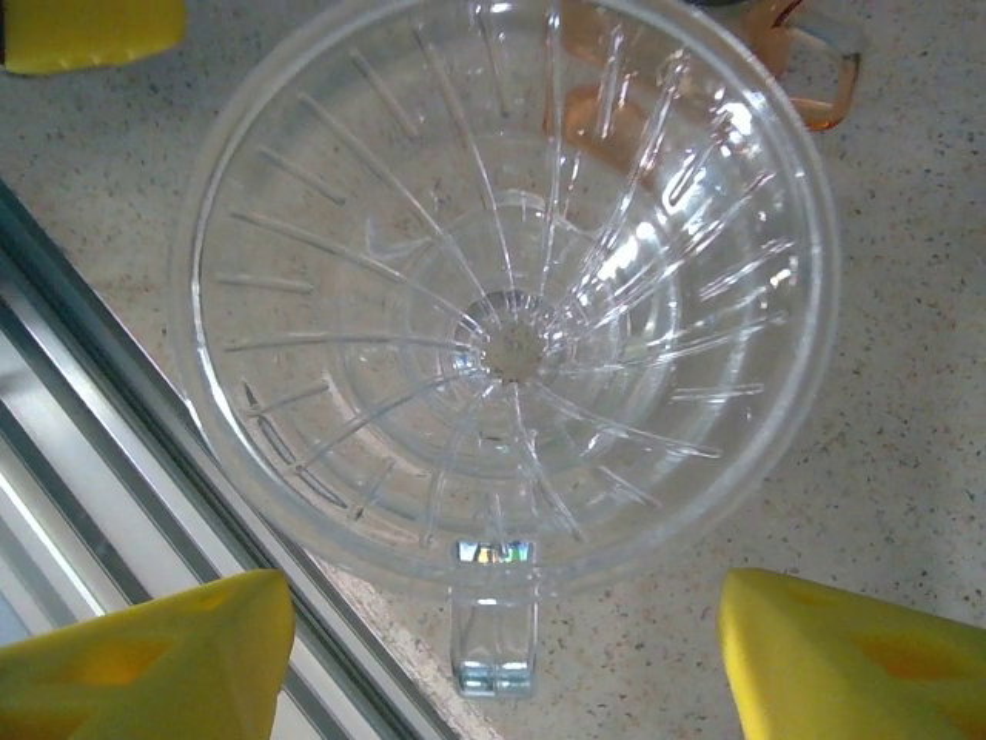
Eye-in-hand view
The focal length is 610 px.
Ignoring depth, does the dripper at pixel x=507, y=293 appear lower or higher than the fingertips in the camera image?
Higher
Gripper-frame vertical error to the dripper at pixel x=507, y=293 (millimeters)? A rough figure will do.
Up 21mm
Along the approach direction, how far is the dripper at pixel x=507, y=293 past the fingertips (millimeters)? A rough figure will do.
84mm
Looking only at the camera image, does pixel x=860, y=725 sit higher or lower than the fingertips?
Lower
